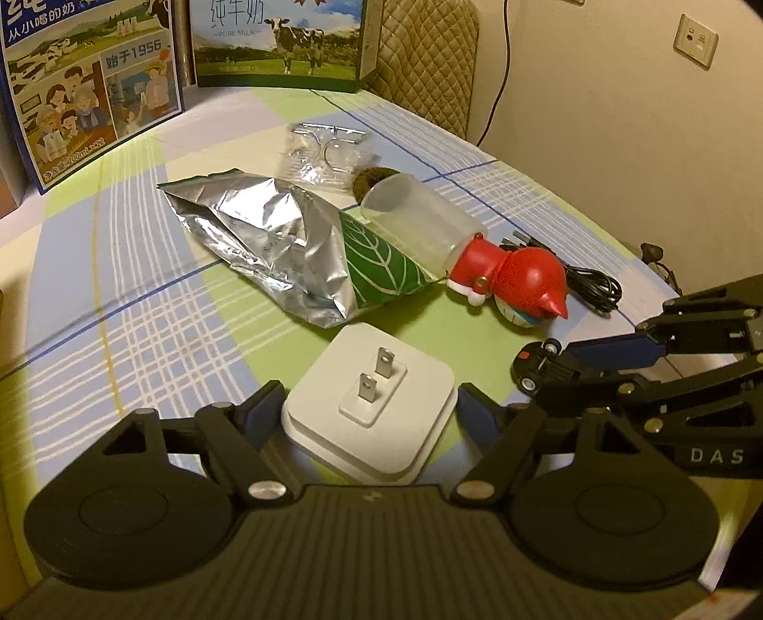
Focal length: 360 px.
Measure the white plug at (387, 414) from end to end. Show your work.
Physical size: about 5.7 cm
Opposite edges: (307, 372), (436, 440)
Apparent size = sqrt((436 - 307)^2 + (440 - 372)^2) = 146 px
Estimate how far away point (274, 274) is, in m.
0.186
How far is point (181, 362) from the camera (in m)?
0.169
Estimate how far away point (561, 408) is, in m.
0.148
